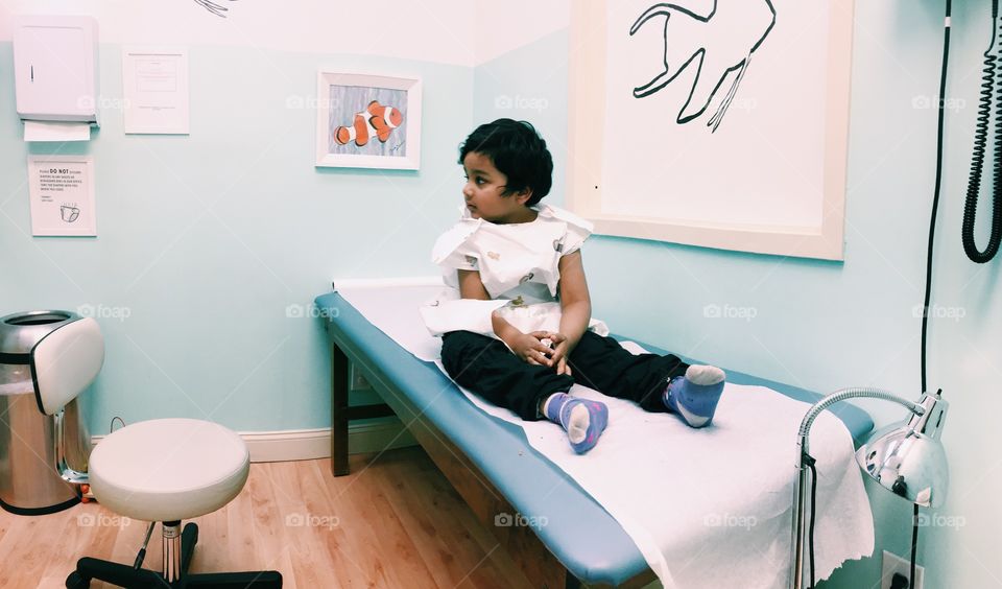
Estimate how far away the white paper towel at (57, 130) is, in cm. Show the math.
Edges: (23, 131), (91, 131)
Actual size ≈ 21.7 cm
Apparent size = 91 - 23 = 68 px
Focal length ≈ 650 px
Depth = focal length × actual size / apparent size = 650 × 21.7 / 68 = 207.4 cm
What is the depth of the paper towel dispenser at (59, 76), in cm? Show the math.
Edges: (57, 16), (57, 122)
Actual size ≈ 33.3 cm
Apparent size = 122 - 16 = 106 px
Depth = focal length × actual size / apparent size = 650 × 33.3 / 106 = 204.2 cm
